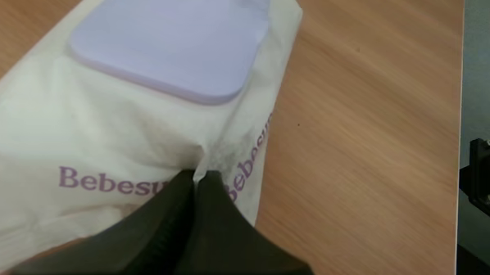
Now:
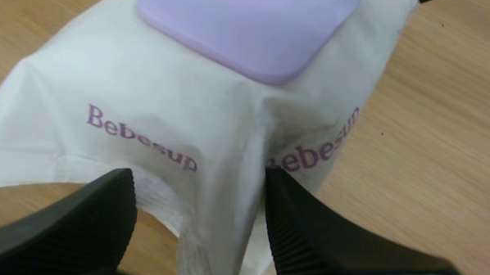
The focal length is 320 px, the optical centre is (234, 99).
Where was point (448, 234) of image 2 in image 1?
[342, 205]
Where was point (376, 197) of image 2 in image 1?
[287, 172]
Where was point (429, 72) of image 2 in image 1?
[343, 83]
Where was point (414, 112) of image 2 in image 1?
[327, 111]
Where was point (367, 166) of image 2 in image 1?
[283, 147]
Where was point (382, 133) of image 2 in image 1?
[298, 124]
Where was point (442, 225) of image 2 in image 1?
[338, 198]
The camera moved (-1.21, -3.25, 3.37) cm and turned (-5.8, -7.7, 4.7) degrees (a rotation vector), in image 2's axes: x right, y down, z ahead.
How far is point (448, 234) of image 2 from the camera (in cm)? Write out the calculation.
Same point in image 1: (342, 205)
Lens distortion: small
With the camera's turn undone = (342, 205) rotated by (5.8, 7.7, -4.7) degrees = (396, 164)
Disparity in y = 164 − 234 = -70 px
Pixels from centre = 164 − 99 = 65 px
Depth = (focal length × move down − pixels from centre × move ahead) ÷ disparity = (320 × (-3.25) − 65 × 3.37) ÷ (-70) = (-1040 − 219.05) ÷ (-70) = -1259.05 ÷ (-70) = 18.0 cm
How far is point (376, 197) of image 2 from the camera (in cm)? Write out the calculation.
Same point in image 1: (287, 172)
Lens distortion: small
With the camera's turn undone = (287, 172) rotated by (5.8, 7.7, -4.7) degrees = (336, 134)
Disparity in y = 134 − 197 = -63 px
Pixels from centre = 134 − 99 = 35 px
Depth = (focal length × move down − pixels from centre × move ahead) ÷ disparity = (320 × (-3.25) − 35 × 3.37) ÷ (-63) = (-1040 − 117.95) ÷ (-63) = -1157.95 ÷ (-63) = 18.4 cm
